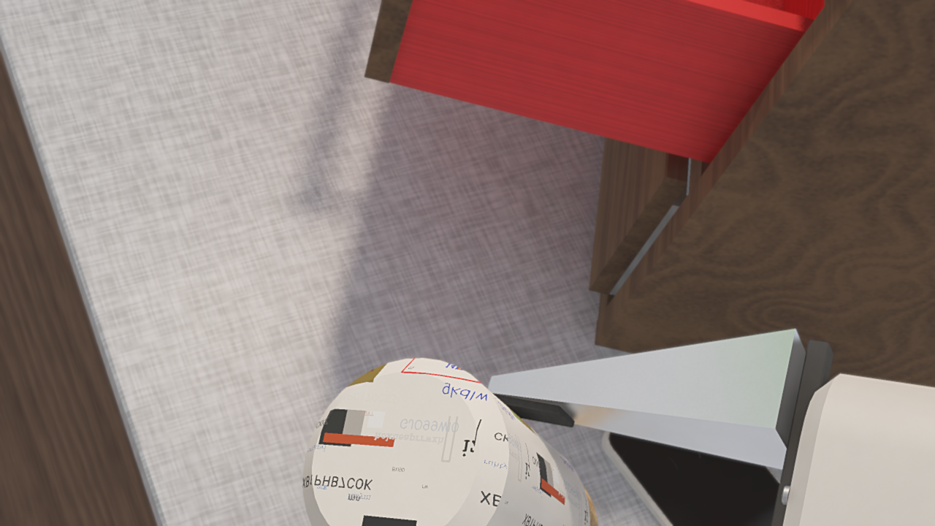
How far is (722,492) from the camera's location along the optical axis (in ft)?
2.334

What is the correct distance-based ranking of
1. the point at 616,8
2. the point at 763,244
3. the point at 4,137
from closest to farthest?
the point at 616,8
the point at 763,244
the point at 4,137

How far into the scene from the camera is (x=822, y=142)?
1.808 feet

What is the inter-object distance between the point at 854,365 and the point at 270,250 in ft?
1.101

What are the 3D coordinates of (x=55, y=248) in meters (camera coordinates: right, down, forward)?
(-0.457, -0.017, 1.428)

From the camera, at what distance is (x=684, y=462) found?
28.13 inches

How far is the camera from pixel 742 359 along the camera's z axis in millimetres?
346

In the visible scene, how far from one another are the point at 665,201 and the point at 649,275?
0.042 metres

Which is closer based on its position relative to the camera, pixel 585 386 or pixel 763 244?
pixel 585 386

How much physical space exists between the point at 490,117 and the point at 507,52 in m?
0.235

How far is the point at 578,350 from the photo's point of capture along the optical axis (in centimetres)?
74.2

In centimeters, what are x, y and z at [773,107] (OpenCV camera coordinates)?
(12.8, -6.5, 53.5)

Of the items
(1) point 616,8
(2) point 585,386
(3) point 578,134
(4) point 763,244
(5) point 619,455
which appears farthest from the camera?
(3) point 578,134

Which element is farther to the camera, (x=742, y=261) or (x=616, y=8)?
(x=742, y=261)

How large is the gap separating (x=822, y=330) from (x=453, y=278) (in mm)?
208

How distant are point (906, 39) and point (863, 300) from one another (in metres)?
0.204

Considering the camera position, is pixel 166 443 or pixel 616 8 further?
pixel 166 443

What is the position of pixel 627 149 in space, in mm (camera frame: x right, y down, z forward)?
(91, -64, 726)

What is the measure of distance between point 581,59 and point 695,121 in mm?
66

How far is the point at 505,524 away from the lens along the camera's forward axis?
33.8 centimetres

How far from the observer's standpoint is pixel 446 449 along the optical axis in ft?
1.099

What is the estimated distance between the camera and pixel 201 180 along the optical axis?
740mm

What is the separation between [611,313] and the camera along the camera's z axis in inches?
28.46
